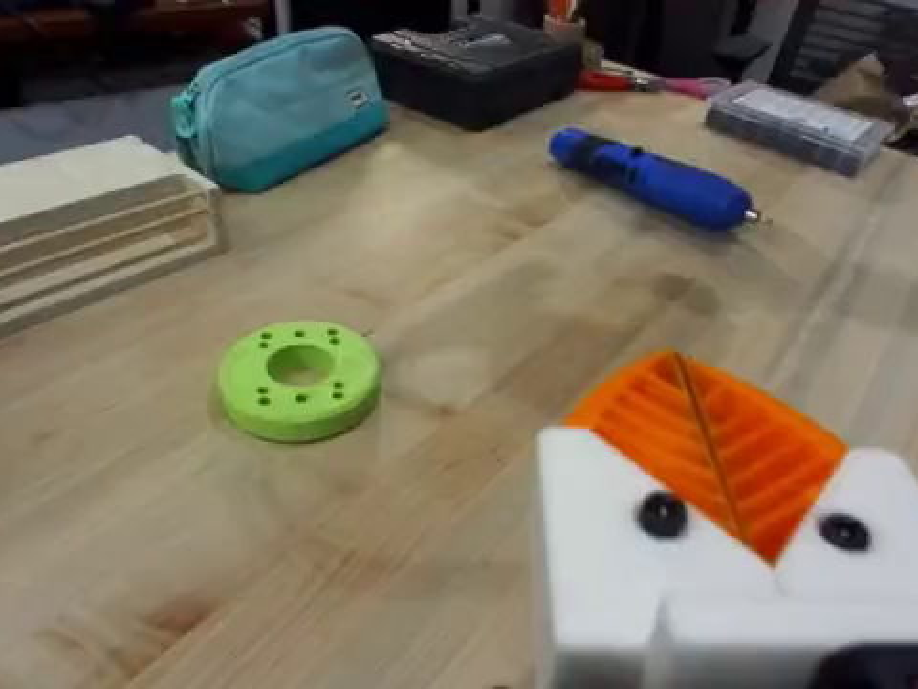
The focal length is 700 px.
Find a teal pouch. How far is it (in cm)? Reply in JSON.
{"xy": [280, 104], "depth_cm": 59.6}
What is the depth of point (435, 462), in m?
0.375
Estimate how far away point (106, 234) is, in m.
0.460
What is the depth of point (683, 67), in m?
1.891
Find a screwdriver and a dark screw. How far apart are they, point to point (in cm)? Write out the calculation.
Screwdriver: pixel (685, 190), depth ≈ 61.6 cm
Dark screw: pixel (662, 525), depth ≈ 11.3 cm
Gap across the image ≈ 21.6 cm
Depth gap = 61.6 − 11.3 = 50.3 cm
Straight-line distance = √(gap across the image² + depth gap²) = √(21.6² + 50.3²) = 54.7 cm
